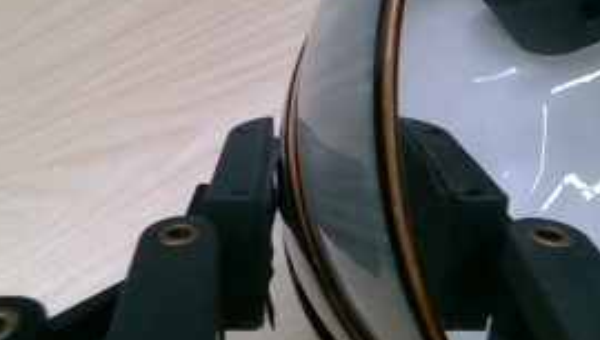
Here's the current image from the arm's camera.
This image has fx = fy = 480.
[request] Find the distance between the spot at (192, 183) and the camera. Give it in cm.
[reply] about 20.5cm
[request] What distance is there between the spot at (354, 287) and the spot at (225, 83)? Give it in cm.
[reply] about 17.6cm
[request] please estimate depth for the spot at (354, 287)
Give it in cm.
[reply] about 7.4cm
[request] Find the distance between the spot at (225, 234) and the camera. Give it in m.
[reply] about 0.075m
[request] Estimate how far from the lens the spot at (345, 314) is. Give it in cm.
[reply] about 7.7cm
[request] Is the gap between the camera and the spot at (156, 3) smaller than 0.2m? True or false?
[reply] false
